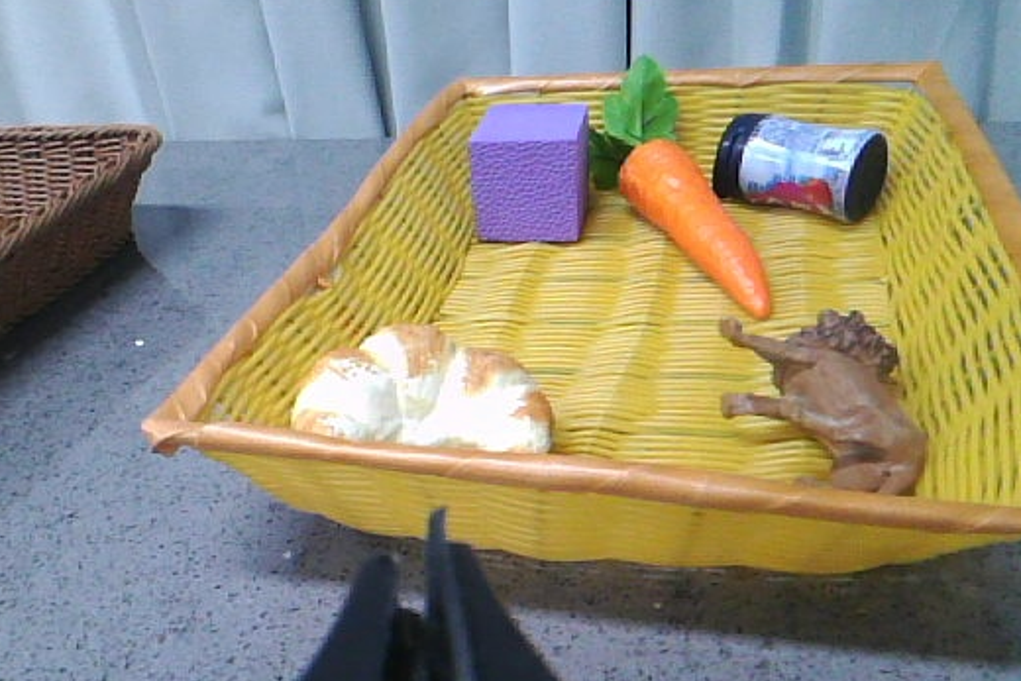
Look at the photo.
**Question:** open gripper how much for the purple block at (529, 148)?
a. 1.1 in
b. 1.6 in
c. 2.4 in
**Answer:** c

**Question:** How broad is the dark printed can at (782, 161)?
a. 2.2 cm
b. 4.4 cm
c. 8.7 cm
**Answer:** b

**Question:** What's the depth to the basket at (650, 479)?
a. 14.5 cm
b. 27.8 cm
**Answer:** b

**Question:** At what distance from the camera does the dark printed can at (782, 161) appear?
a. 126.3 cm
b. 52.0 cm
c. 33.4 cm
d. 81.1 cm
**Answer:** b

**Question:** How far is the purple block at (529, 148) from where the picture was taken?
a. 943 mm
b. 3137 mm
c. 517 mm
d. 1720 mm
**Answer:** c

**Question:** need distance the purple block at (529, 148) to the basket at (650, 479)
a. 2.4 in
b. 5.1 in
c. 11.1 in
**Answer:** c

